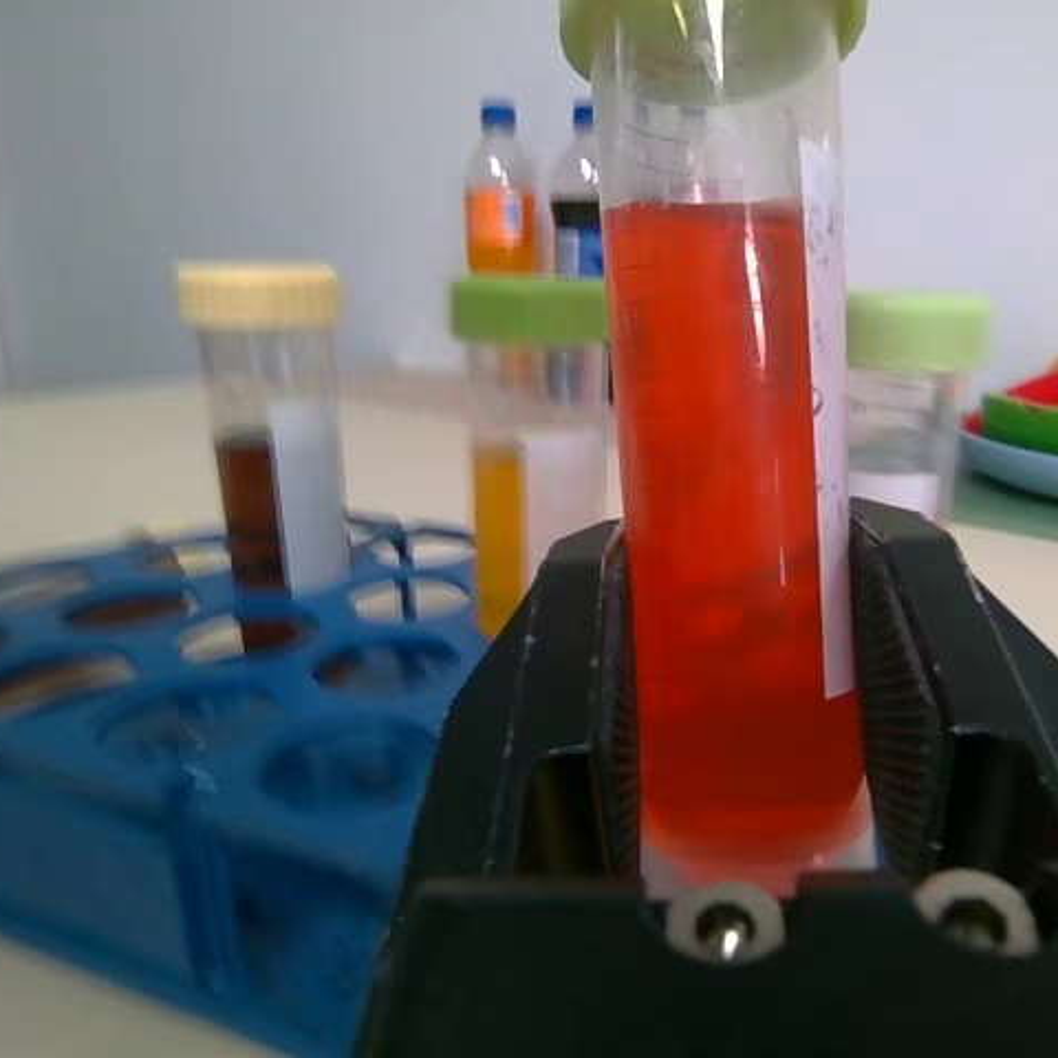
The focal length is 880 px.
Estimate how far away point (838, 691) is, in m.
0.09
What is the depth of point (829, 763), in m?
0.09
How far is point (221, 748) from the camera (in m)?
0.14
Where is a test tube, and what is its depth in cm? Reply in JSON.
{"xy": [263, 318], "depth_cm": 19.7}
